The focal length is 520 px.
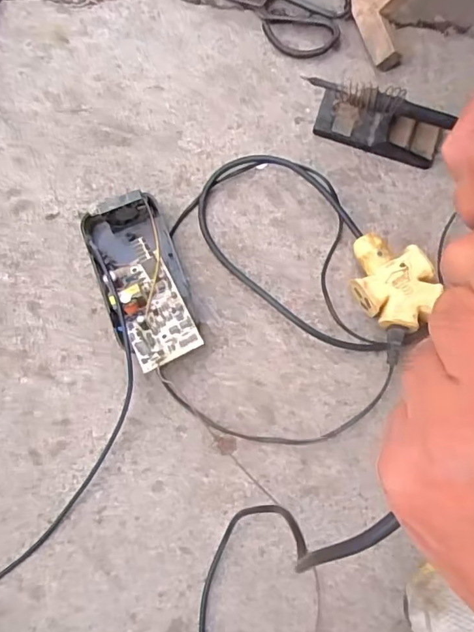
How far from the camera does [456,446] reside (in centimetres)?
13.7

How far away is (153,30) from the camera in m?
0.66

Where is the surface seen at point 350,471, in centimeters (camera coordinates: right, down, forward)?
(12.1, 16.4, 54.6)

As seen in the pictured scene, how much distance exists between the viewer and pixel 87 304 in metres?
0.59

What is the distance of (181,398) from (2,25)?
523mm

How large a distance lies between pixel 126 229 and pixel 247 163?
0.16 meters

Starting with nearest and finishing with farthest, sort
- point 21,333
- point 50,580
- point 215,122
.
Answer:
point 50,580 → point 21,333 → point 215,122

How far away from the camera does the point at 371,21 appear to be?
643 mm

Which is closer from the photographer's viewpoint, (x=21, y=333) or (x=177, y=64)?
(x=21, y=333)

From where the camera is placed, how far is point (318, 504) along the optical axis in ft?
1.76

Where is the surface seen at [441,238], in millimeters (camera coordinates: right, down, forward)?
(238, -90, 602)

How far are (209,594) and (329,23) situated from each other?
68.0cm

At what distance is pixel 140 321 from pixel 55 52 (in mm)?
377

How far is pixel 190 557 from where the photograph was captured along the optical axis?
52.7cm

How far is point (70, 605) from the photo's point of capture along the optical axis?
0.52 meters

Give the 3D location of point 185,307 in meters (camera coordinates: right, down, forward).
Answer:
(-0.055, -0.009, 0.552)

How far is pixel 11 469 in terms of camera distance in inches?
21.70

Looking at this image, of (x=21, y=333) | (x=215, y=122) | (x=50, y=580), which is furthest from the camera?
(x=215, y=122)

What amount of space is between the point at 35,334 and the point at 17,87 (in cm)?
31.1

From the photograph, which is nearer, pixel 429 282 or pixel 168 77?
pixel 429 282

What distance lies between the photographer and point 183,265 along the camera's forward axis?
598mm

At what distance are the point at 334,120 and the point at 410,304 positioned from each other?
0.799ft
